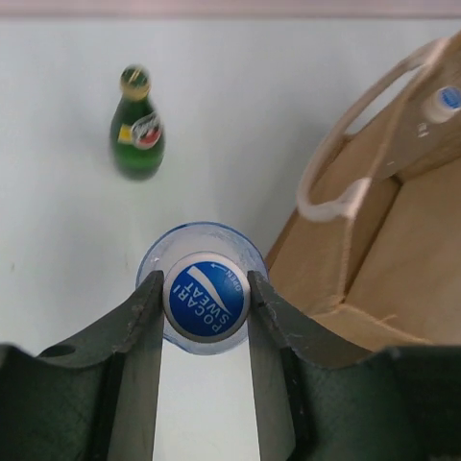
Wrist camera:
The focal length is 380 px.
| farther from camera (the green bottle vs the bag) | The bag |
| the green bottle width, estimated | 5.1cm |
